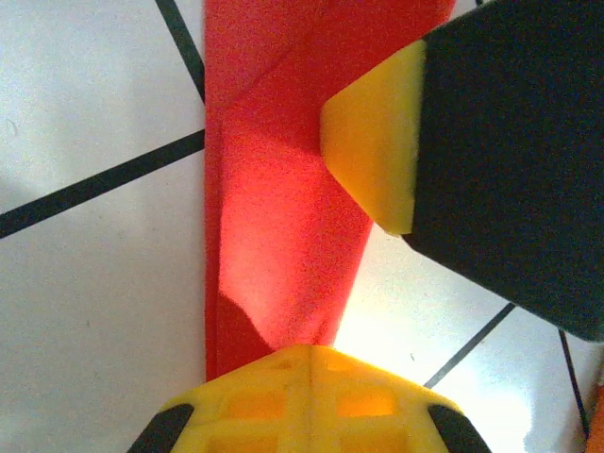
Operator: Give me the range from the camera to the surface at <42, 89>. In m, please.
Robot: approximately 0.070 m
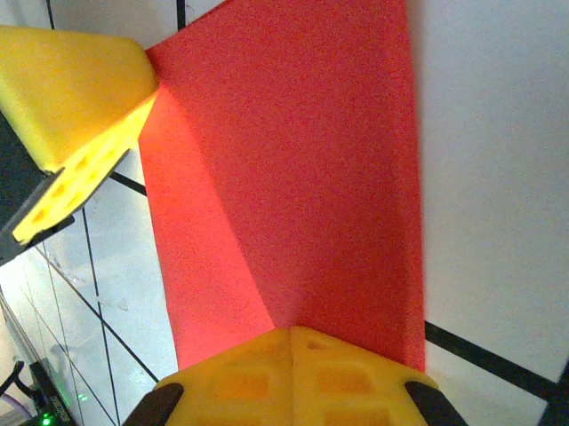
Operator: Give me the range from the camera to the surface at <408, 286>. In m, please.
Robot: approximately 0.067 m
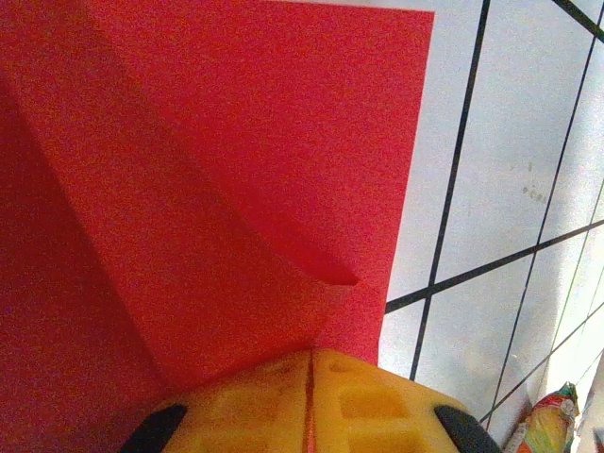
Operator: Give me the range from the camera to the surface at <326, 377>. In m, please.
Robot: approximately 0.074 m
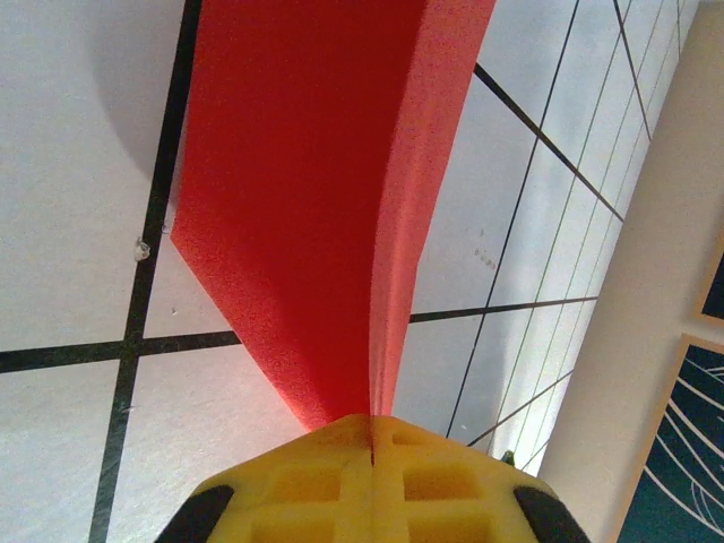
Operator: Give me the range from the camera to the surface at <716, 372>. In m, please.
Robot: approximately 0.549 m
